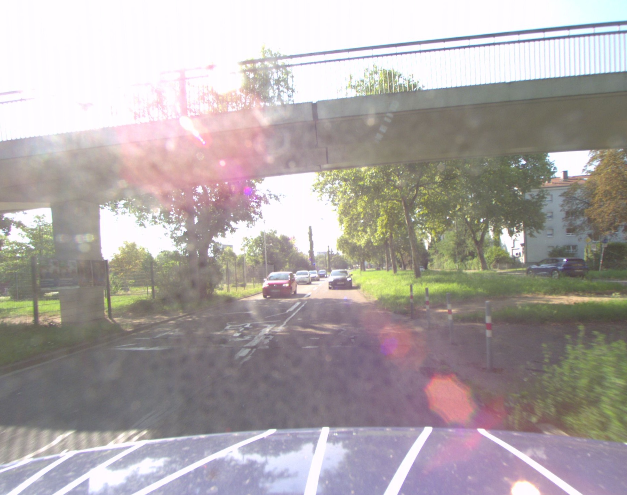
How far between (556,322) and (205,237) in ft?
46.7

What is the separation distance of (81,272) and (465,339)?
11171 mm

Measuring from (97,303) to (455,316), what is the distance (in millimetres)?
11922

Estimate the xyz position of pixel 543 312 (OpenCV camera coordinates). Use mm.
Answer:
(7238, 2038, 9082)

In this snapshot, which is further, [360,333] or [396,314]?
[396,314]

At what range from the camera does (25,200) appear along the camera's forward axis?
9.80 meters

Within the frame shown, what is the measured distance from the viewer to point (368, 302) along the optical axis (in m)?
17.0

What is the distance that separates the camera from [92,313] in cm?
1000

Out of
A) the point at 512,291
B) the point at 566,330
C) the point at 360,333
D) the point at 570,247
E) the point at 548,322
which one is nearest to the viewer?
the point at 566,330

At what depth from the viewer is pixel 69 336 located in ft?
23.9

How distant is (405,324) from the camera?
941 centimetres

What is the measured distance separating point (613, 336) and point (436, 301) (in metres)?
6.67

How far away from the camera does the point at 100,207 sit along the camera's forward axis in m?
10.5

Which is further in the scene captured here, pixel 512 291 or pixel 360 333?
pixel 512 291

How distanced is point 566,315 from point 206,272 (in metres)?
14.5

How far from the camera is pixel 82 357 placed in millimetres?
6309

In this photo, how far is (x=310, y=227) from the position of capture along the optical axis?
68.4 meters

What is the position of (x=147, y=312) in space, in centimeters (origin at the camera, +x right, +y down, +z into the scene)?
(-634, 253, 1169)

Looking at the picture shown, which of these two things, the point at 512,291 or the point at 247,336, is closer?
the point at 247,336

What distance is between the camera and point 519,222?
119 ft

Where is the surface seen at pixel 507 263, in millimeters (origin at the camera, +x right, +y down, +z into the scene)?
(31379, 2597, 47738)

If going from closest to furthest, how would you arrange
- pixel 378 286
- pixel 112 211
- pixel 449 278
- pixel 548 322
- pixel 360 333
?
1. pixel 548 322
2. pixel 360 333
3. pixel 112 211
4. pixel 378 286
5. pixel 449 278

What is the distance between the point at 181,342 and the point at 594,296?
14.3m
